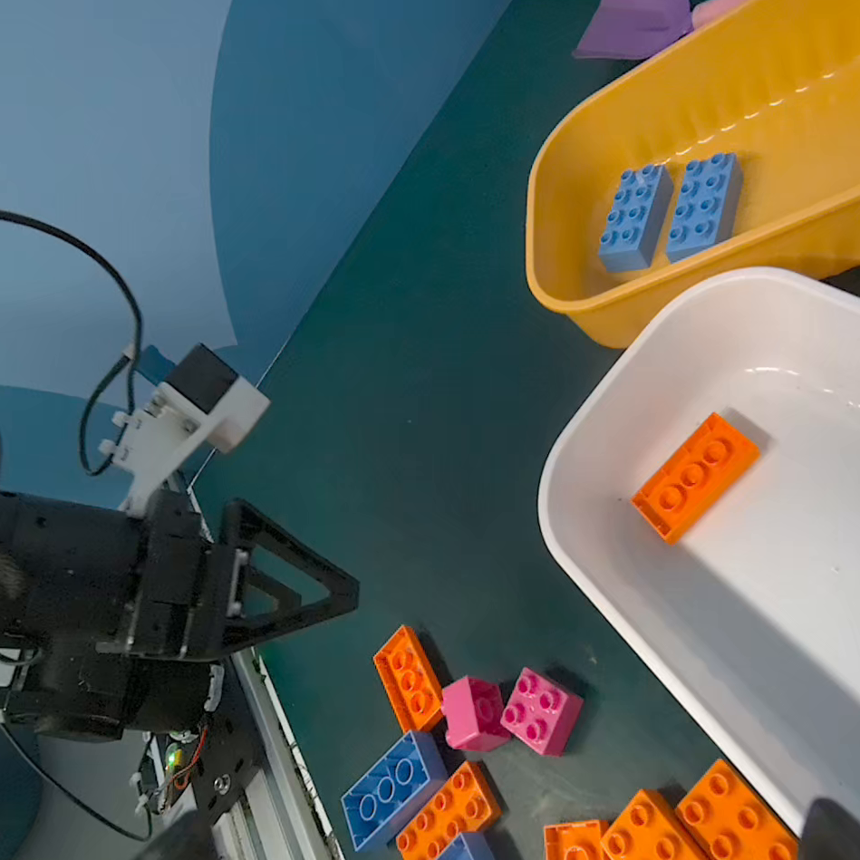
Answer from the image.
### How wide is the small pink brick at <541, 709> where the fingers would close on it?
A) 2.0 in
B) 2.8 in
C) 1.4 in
C

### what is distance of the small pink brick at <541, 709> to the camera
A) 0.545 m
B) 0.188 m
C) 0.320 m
C

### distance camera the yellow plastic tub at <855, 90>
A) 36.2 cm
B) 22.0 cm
A

